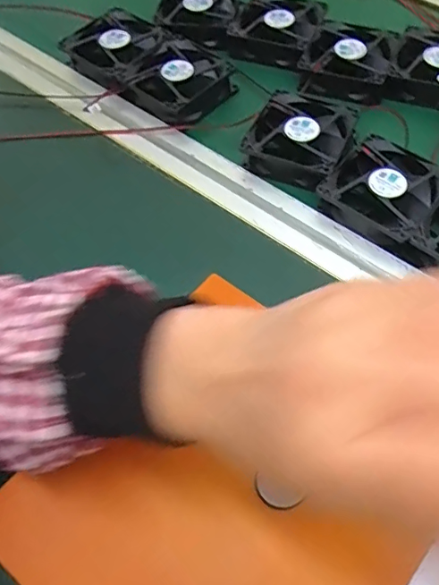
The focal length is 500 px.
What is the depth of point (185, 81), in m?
0.451
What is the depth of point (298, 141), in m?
0.407
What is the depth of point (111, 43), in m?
0.472
